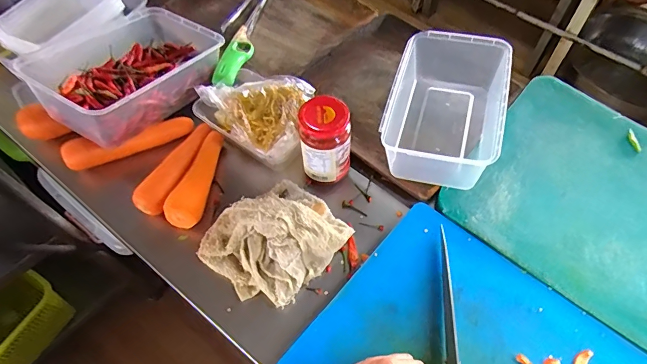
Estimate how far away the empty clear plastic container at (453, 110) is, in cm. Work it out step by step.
Endpoints: (445, 31), (445, 187)
Real size ≈ 23.5 cm
Apparent size = 187 − 31 = 156 px
Focal length ≈ 410 px
Distance from the camera = focal length × real size ÷ apparent size = 410 × 23.5 ÷ 156 = 61.8 cm
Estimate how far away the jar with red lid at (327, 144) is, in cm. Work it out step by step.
Endpoints: (324, 95), (324, 183)
Real size ≈ 12.4 cm
Apparent size = 183 − 95 = 88 px
Distance from the camera = focal length × real size ÷ apparent size = 410 × 12.4 ÷ 88 = 57.8 cm
